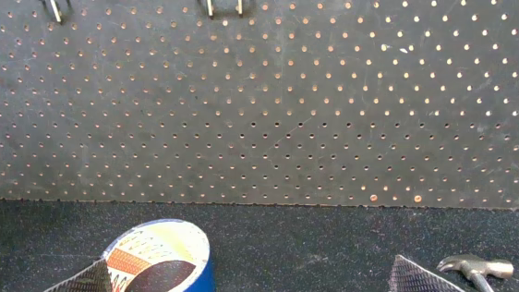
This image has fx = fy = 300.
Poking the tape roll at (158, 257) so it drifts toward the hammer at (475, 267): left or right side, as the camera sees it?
left
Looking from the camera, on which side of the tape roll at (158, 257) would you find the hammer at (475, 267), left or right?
right
